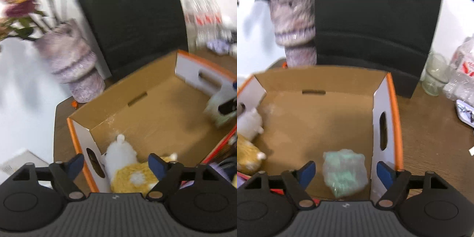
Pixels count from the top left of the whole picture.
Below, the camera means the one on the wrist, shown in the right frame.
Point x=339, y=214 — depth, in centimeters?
It's about 4.6 cm away.
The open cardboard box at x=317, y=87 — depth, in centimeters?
It's about 29.8 cm away.
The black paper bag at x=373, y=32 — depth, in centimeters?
It's about 24.1 cm away.
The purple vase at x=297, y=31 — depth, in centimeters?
It's about 26.6 cm away.
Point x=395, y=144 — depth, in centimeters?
It's about 16.4 cm away.
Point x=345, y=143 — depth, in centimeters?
It's about 23.5 cm away.
